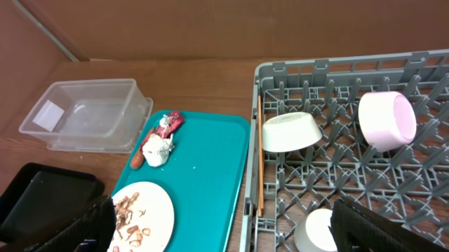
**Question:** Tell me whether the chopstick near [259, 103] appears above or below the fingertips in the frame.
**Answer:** Above

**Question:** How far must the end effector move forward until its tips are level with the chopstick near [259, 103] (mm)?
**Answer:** 407 millimeters

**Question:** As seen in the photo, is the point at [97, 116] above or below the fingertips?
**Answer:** Above

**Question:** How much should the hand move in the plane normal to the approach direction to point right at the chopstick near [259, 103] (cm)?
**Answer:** Right: 8.0 centimeters and down: 9.6 centimeters

